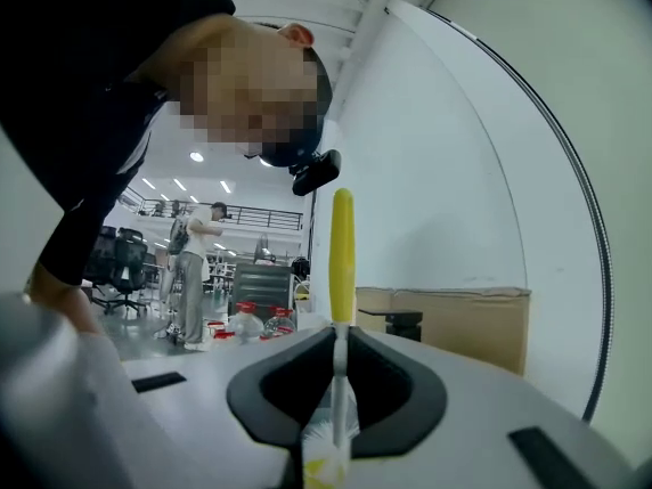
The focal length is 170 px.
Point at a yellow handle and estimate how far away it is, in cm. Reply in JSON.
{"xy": [341, 231], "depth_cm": 11.1}
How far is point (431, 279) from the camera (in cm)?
35.3
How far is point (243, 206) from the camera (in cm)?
613.3
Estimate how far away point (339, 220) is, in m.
0.11
